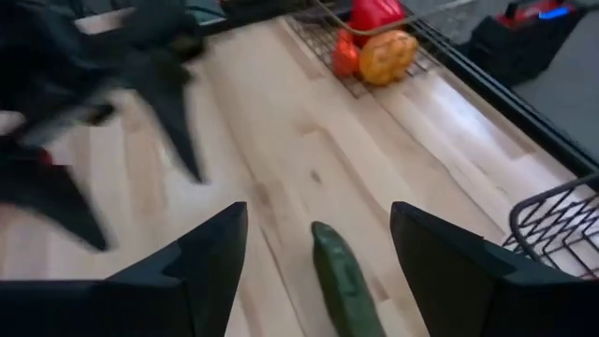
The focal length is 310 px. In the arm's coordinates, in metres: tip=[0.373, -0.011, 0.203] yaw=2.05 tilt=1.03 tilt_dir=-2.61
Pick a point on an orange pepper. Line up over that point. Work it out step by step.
Orange pepper: pixel (346, 54)
Where the gripper would land: (327, 329)
Offset right in the picture ≈ 0.047 m
Offset up in the picture ≈ 0.353 m
Picture right, in the arm's axes = (cos(yaw), sin(yaw)) = (cos(2.05), sin(2.05)) = (-0.461, 0.887)
Picture up, in the arm's axes = (-sin(yaw), cos(yaw)) = (-0.887, -0.461)
Move = offset right × picture right + offset up × picture up = 0.047 × (-0.461, 0.887) + 0.353 × (-0.887, -0.461) = (-0.335, -0.121) m
Goal = tip + move = (0.373, -0.011) + (-0.335, -0.121) = (0.038, -0.132) m
Length of the move = √((-0.335)² + (-0.121)²) = 0.356 m
Lined up before moving (within 0.02 m)? 0.356 ≥ 0.02, so no
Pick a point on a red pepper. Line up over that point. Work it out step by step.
Red pepper: pixel (375, 13)
Where the gripper would land: (327, 329)
Offset right in the picture ≈ 0.095 m
Offset up in the picture ≈ 0.413 m
Picture right, in the arm's axes = (cos(yaw), sin(yaw)) = (cos(2.05), sin(2.05)) = (-0.461, 0.887)
Picture up, in the arm's axes = (-sin(yaw), cos(yaw)) = (-0.887, -0.461)
Move = offset right × picture right + offset up × picture up = 0.095 × (-0.461, 0.887) + 0.413 × (-0.887, -0.461) = (-0.410, -0.106) m
Goal = tip + move = (0.373, -0.011) + (-0.410, -0.106) = (-0.037, -0.117) m
Length of the move = √((-0.410)² + (-0.106)²) = 0.423 m
Lined up before moving (within 0.02 m)? 0.423 ≥ 0.02, so no
